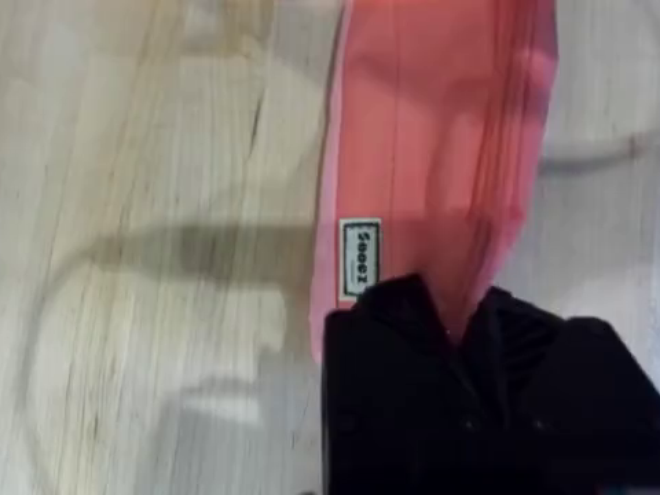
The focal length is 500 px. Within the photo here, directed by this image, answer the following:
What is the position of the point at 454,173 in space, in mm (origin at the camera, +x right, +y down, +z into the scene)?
(47, -28, 192)

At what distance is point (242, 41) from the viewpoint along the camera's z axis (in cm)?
27.2

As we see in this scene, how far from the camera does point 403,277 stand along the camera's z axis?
189mm

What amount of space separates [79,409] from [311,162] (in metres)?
0.17

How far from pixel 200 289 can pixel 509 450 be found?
0.610 feet

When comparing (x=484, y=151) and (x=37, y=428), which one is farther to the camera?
(x=37, y=428)

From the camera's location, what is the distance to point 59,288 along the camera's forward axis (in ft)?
0.82

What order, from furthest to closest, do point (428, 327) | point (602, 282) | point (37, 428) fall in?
point (602, 282)
point (37, 428)
point (428, 327)

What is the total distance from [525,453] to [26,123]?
272 mm

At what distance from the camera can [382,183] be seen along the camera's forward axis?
0.720ft

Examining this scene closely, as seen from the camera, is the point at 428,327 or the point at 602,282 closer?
the point at 428,327

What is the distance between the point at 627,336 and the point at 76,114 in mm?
318

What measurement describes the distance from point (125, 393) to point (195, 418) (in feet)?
0.12

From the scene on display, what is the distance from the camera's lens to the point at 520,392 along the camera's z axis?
138 mm

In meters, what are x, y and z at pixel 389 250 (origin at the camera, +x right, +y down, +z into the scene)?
(0.026, 0.002, 0.223)

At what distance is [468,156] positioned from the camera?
19.0 centimetres

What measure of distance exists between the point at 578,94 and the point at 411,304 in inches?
7.54

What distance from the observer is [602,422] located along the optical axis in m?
0.13

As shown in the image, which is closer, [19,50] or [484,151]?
[484,151]

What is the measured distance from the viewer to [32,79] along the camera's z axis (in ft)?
0.85

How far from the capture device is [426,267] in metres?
0.19

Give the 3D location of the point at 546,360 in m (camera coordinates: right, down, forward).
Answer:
(0.063, 0.033, 0.149)

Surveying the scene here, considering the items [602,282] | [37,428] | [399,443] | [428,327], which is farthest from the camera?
[602,282]
